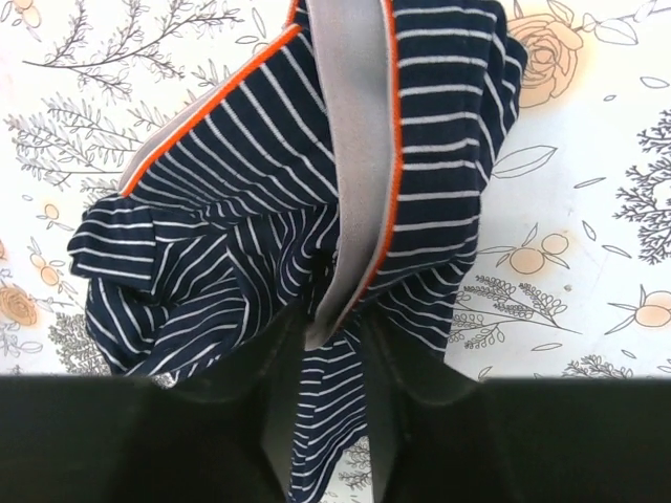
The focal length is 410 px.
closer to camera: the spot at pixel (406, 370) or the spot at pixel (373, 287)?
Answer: The spot at pixel (406, 370)
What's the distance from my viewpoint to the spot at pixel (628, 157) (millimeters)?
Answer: 128 mm
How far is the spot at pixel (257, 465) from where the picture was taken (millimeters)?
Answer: 65 mm
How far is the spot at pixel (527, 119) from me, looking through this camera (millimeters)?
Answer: 131 mm
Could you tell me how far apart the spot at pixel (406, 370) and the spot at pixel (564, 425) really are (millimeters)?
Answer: 52 mm
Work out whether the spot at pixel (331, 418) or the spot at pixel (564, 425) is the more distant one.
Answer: The spot at pixel (331, 418)
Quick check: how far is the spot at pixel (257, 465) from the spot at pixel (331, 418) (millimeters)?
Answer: 130 mm
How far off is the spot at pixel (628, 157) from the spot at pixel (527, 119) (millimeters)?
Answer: 33 mm
